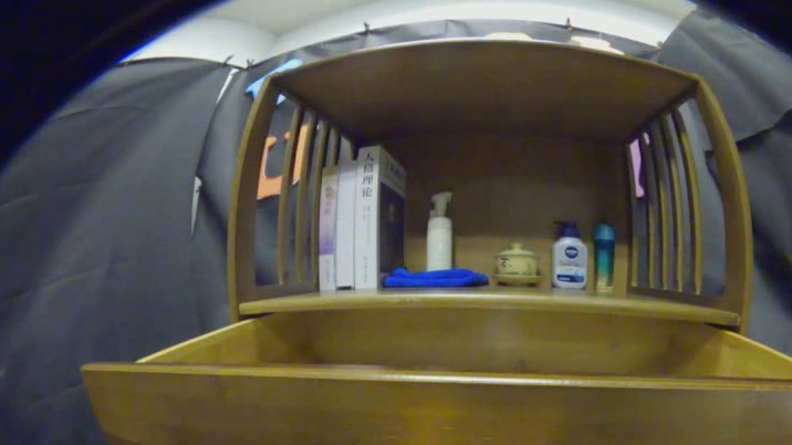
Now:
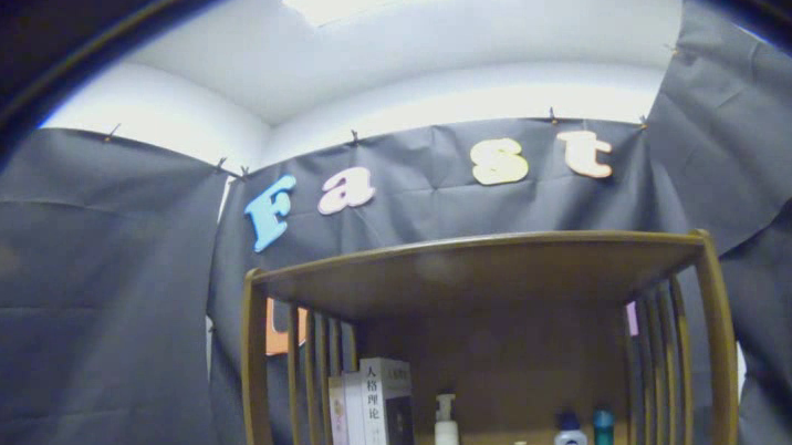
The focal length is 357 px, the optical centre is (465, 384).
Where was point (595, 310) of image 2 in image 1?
[598, 146]
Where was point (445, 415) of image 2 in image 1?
[439, 213]
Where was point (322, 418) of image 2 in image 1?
[310, 209]
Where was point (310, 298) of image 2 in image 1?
[312, 95]
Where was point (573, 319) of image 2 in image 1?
[576, 146]
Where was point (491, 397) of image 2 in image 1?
[488, 205]
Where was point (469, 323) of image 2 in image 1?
[471, 140]
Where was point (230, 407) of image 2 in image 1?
[213, 256]
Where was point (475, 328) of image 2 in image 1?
[476, 144]
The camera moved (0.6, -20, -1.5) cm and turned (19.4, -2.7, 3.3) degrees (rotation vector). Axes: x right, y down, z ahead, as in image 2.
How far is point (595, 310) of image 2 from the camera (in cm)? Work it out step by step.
In image 1: (598, 146)
Lens distortion: too large to triangulate
Estimated depth ≈ 67.1 cm
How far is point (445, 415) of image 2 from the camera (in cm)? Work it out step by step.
In image 1: (439, 213)
Lens distortion: too large to triangulate
Estimated depth ≈ 67.1 cm
